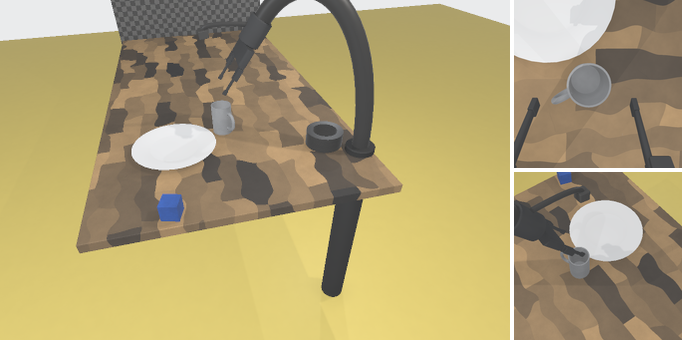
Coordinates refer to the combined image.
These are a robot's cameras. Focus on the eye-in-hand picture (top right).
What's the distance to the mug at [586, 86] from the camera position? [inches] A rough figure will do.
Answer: 12
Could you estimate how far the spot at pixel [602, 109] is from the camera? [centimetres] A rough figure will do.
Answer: 33
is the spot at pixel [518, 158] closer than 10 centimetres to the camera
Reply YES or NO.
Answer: NO
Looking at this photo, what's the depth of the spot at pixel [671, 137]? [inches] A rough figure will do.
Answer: 14
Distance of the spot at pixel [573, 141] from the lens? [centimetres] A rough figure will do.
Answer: 33
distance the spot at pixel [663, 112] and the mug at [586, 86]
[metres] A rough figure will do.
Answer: 0.19
